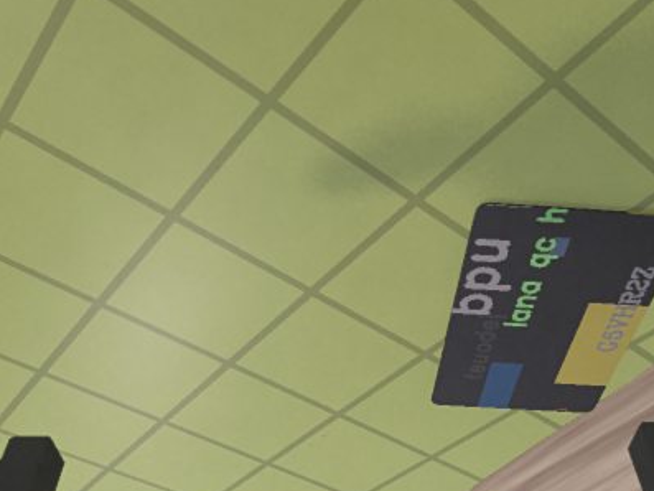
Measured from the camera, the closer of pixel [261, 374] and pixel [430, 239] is pixel [430, 239].
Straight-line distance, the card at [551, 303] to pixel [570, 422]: six centimetres.
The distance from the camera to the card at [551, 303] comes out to eighteen centimetres.
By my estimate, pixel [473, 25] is thirteen centimetres from the camera.
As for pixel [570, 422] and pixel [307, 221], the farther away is pixel [570, 422].
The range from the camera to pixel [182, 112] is fifteen centimetres.
